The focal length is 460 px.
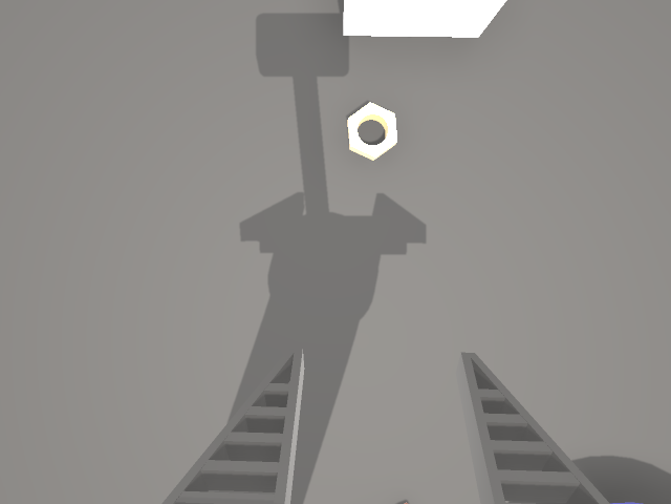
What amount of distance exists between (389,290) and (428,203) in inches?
2.71

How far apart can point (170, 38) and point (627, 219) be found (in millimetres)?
351

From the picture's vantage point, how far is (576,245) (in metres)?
0.336

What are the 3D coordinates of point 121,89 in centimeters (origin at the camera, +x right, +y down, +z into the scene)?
(-15.3, -11.5, 33.0)

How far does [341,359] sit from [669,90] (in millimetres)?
302

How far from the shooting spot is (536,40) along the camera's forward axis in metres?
0.326

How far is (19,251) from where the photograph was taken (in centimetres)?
33.9

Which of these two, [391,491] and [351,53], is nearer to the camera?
[351,53]

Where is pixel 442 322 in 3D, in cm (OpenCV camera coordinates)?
(7.9, 5.2, 34.0)

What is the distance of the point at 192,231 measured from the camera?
1.105ft

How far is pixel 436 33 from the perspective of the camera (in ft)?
1.046

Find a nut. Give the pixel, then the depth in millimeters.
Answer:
(377, 117), 318 millimeters

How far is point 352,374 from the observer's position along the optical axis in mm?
343

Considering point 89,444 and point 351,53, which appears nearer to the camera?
point 351,53

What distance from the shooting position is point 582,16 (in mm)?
325

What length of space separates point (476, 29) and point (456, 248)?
0.149 m

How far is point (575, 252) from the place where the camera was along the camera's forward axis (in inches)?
13.22
